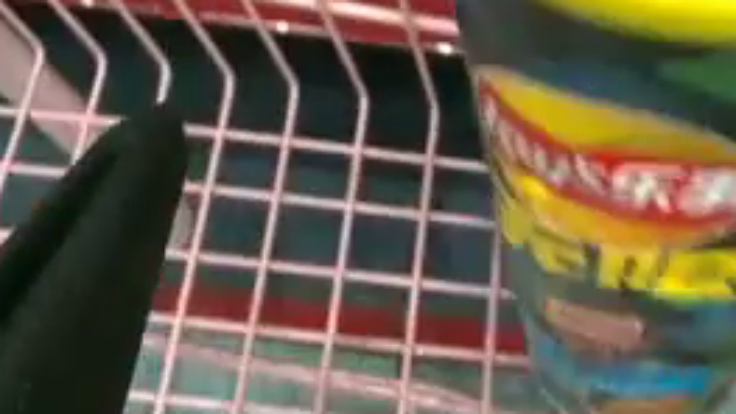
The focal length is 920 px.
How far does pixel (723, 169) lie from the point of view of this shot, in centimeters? 11.4
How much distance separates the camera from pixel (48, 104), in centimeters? 40.1
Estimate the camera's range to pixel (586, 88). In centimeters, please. 10.7
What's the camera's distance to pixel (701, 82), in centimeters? 9.8
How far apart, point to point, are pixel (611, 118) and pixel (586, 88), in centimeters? 0.6
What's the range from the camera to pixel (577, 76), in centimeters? 10.6
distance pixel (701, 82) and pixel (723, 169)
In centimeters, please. 2.0
